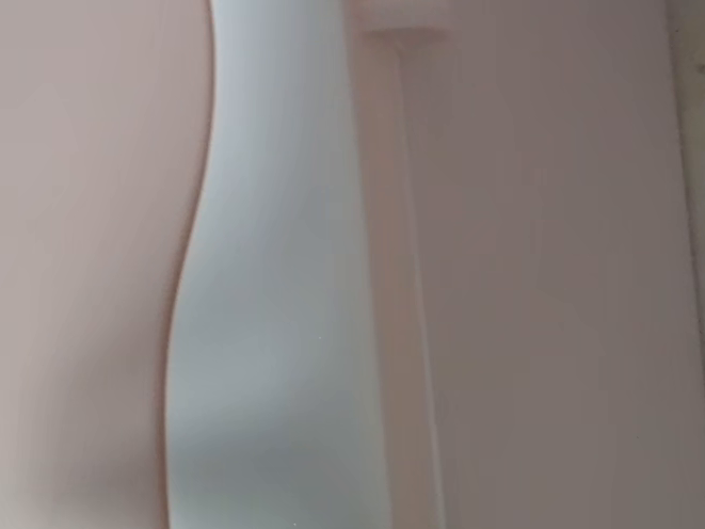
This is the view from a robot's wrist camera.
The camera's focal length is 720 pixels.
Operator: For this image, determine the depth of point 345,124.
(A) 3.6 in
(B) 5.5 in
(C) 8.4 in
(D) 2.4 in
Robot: (A)
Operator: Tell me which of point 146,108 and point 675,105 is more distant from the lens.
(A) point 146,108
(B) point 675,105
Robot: (B)
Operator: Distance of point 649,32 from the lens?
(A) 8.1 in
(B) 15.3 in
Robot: (A)
